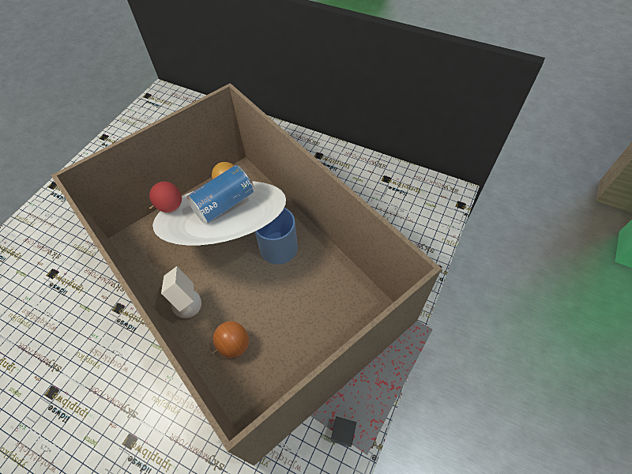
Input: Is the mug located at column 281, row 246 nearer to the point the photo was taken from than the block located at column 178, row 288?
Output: no
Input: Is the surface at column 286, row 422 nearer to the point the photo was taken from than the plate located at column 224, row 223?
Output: yes
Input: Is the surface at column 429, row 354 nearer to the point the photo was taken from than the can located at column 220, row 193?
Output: no
